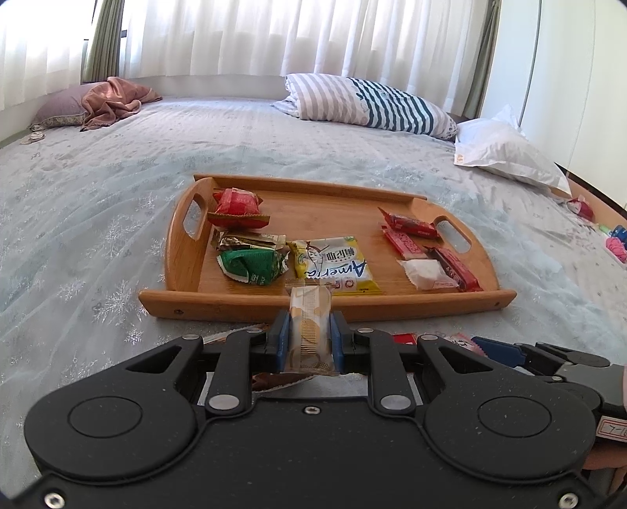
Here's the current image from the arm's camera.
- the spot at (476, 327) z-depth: 25.9 centimeters.
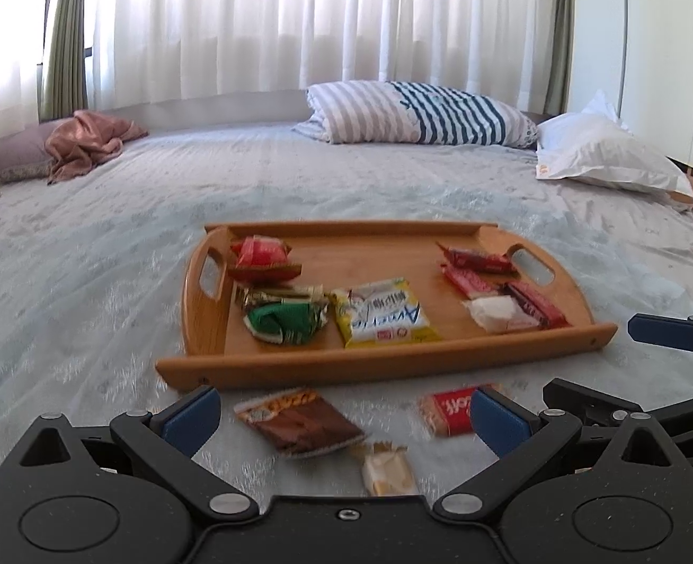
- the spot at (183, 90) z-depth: 146.9 centimeters.
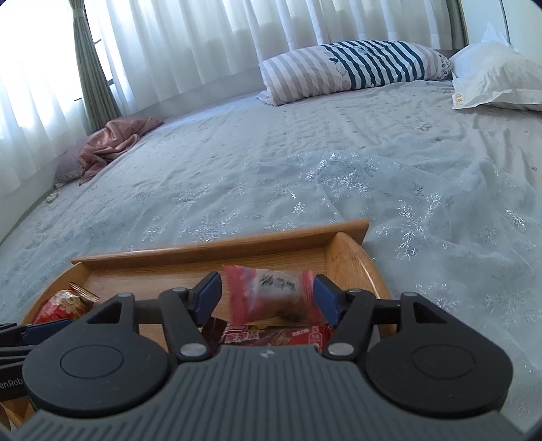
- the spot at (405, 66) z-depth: 83.6 centimeters.
